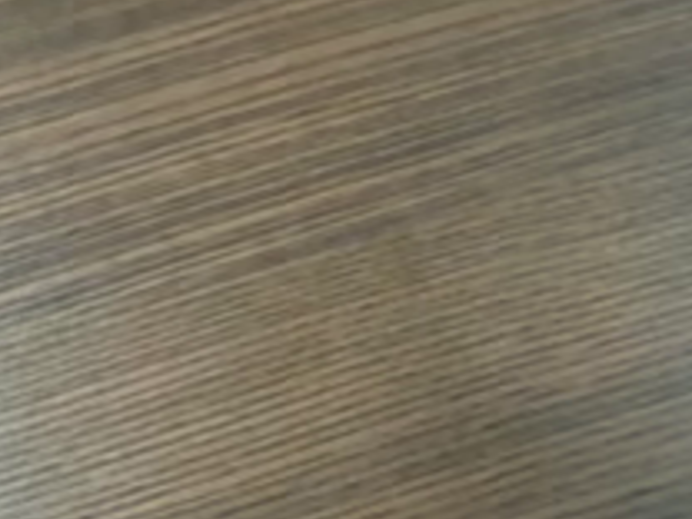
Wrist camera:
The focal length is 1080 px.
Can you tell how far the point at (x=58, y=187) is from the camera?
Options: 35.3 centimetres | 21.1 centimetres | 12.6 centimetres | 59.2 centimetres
21.1 centimetres
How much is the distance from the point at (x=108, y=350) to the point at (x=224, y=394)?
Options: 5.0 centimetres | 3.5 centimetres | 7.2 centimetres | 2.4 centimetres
2.4 centimetres
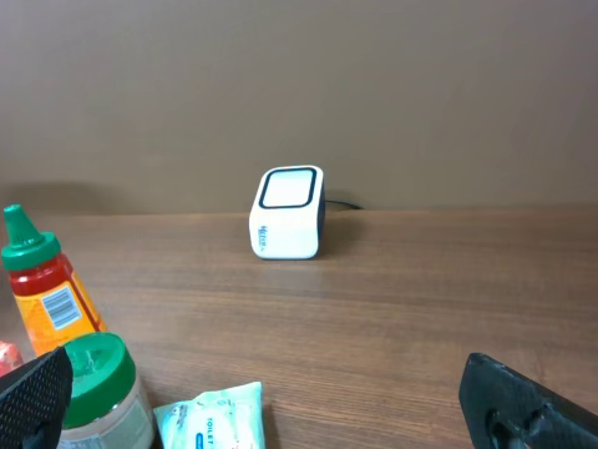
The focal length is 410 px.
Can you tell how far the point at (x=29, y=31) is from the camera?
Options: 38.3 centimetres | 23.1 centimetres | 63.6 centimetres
63.6 centimetres
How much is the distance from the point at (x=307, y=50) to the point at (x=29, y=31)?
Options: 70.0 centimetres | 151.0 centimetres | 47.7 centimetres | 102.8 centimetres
47.7 centimetres
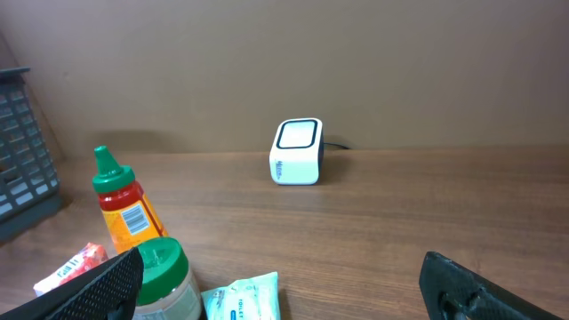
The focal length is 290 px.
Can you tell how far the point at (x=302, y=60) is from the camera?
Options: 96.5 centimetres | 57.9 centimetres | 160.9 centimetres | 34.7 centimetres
57.9 centimetres
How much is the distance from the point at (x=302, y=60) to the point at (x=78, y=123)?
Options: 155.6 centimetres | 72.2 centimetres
72.2 centimetres
